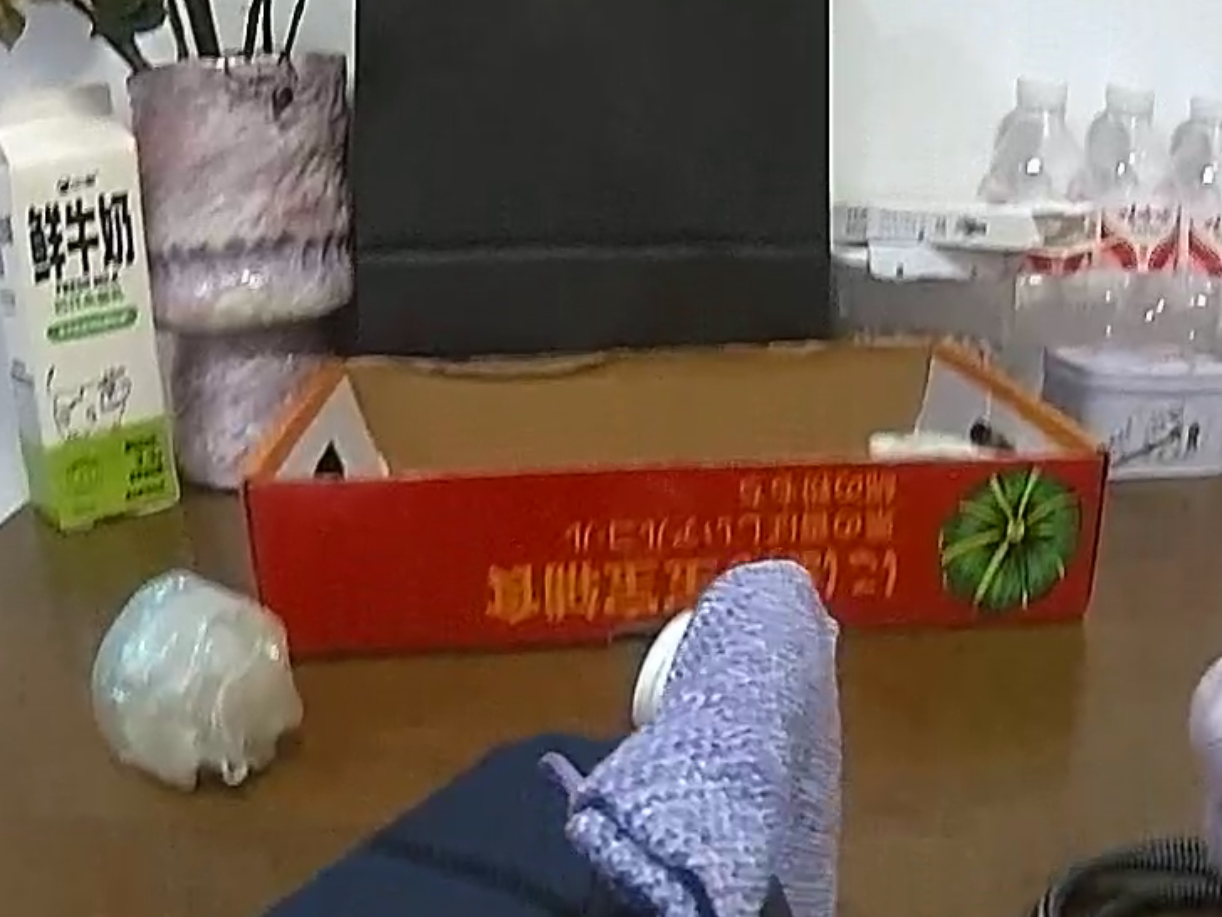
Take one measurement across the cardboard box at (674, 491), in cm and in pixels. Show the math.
Actual size ≈ 32.2 cm
Edge pixels: (247, 512), (1104, 470)
Apparent size = sqrt((1104 - 247)^2 + (512 - 470)^2) = 858 px
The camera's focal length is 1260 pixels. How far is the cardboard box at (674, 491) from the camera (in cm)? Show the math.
Distance = focal length * actual size / apparent size = 1260 * 32.2 / 858 = 47.3 cm
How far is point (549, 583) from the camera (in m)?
0.46
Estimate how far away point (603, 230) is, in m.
0.64
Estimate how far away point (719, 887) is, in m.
0.12
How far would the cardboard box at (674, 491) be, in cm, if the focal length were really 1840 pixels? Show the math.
Distance = focal length * actual size / apparent size = 1840 * 32.2 / 858 = 69.1 cm
